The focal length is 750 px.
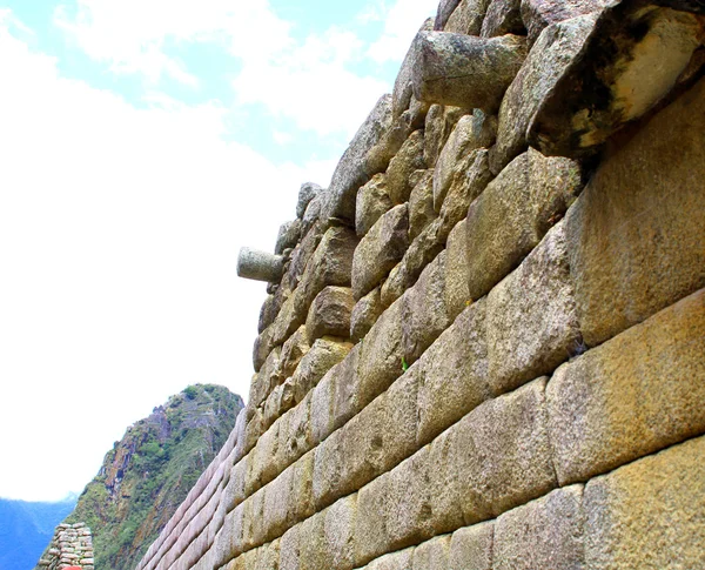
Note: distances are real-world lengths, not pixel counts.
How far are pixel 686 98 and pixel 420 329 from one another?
1.54 metres

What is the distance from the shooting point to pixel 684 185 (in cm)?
167

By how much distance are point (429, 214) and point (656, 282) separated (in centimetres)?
162

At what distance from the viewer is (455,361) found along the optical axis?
104 inches

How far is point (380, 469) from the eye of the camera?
322cm

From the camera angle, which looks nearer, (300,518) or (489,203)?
(489,203)

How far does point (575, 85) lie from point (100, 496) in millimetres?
36947

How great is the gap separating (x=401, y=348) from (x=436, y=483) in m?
0.75

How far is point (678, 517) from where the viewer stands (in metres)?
1.51

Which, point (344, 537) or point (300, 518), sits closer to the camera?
point (344, 537)

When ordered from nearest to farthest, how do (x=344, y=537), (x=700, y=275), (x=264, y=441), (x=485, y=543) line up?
(x=700, y=275) → (x=485, y=543) → (x=344, y=537) → (x=264, y=441)

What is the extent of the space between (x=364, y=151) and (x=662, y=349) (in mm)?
2822

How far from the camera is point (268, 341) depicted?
601 centimetres

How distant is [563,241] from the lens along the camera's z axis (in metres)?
2.11

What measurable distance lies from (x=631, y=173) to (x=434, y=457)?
129cm

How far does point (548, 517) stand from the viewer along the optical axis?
192cm

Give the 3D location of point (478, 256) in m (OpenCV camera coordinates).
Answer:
(0.44, -0.10, 2.59)

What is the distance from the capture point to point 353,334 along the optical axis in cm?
396

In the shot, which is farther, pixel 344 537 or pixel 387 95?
pixel 387 95

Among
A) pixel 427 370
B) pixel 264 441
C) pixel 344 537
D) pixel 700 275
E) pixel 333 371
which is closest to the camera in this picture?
pixel 700 275

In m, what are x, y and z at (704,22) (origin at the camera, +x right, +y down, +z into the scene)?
(0.73, -0.55, 1.56)

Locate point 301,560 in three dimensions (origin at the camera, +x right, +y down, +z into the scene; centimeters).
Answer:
(-27, 146, 397)

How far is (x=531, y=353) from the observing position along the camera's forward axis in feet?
7.13
